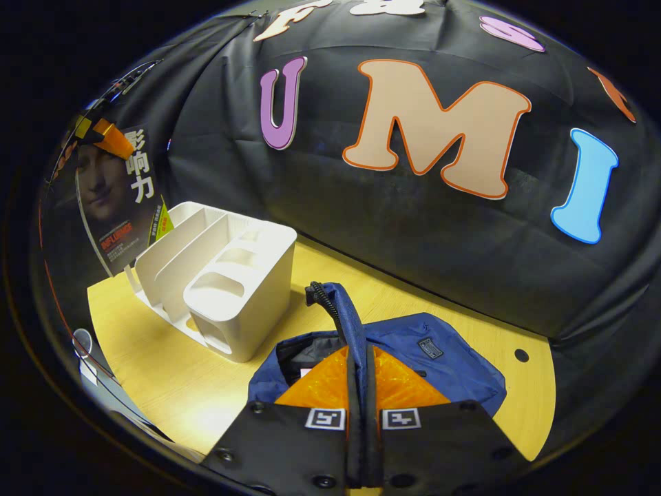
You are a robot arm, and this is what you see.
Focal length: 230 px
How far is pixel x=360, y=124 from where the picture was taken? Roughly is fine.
39 cm
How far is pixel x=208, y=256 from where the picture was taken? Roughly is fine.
43 cm
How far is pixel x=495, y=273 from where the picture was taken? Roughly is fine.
41 cm
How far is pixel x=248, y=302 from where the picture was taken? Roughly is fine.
28 cm
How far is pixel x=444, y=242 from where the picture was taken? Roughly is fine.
45 cm
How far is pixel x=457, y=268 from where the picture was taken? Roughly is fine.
47 cm
